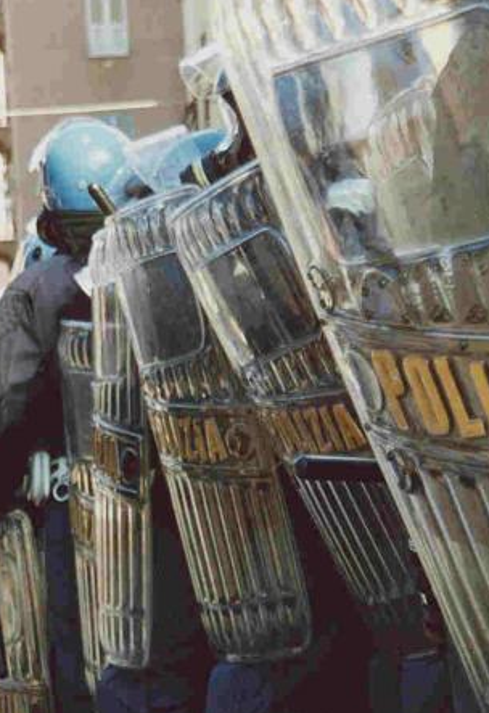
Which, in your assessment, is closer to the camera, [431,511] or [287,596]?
[431,511]

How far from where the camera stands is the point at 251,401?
3.90 metres

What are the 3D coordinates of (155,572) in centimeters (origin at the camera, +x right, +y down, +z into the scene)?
(-19, 45, 491)

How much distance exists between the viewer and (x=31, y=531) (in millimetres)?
6286

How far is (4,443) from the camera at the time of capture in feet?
20.1

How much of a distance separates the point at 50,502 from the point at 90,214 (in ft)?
2.51

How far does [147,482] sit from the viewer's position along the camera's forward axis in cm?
487

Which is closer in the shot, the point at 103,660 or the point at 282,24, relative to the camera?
the point at 282,24

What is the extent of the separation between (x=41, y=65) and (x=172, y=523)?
11.2 metres

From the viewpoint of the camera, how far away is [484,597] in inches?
79.6

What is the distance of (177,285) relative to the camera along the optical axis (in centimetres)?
425

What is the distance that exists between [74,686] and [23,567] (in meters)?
0.36

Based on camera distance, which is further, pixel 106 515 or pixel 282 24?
pixel 106 515

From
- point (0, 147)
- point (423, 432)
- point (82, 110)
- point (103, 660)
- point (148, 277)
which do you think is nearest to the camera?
point (423, 432)

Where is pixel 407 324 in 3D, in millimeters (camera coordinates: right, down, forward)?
(139, -27, 1990)

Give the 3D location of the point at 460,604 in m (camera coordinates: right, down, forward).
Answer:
(0.19, 0.22, 2.07)

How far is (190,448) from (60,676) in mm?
2135

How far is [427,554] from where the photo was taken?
2121mm

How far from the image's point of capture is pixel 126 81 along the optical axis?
1598 cm

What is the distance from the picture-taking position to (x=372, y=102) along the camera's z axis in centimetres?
199

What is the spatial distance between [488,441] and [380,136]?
278 millimetres

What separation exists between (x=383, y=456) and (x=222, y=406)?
6.68 ft

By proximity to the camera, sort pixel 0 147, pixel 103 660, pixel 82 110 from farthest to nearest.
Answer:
pixel 0 147 → pixel 82 110 → pixel 103 660
